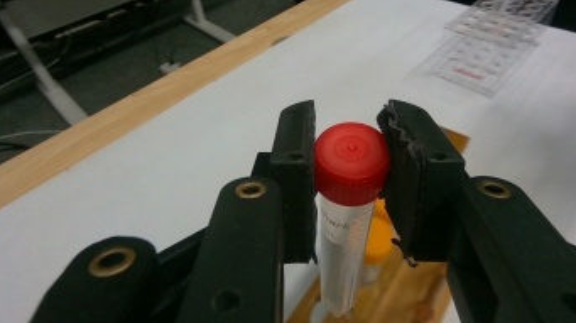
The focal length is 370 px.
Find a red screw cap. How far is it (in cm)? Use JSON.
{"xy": [352, 158], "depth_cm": 8.9}
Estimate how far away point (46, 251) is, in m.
0.316
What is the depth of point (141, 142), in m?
0.413
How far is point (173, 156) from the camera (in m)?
0.396
